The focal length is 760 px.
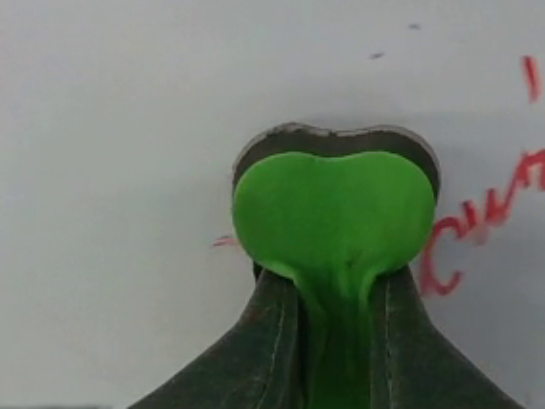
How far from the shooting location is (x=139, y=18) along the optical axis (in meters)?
0.141

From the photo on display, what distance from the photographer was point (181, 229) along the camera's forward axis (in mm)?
158

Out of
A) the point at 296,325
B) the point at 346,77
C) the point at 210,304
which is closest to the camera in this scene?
the point at 296,325

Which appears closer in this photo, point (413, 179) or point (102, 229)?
point (413, 179)

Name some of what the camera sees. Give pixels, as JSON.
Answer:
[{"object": "single red scribbled word", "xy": [538, 168]}]

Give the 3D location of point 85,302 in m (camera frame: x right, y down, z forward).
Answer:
(-0.039, 0.021, 0.169)

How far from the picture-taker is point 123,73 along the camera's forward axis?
0.477 feet

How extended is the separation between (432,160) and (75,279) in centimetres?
8.0

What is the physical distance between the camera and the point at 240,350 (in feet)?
0.341

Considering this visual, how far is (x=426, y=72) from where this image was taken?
0.143m

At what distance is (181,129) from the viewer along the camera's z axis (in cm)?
14.9

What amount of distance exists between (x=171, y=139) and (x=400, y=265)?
2.04 inches

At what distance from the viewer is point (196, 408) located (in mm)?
84

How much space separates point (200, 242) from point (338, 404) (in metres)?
0.045

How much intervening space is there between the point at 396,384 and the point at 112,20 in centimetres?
8.7

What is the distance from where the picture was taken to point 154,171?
153 millimetres

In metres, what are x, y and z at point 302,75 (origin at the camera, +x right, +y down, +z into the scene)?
(0.006, -0.025, 0.144)

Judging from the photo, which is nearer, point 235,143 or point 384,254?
point 384,254
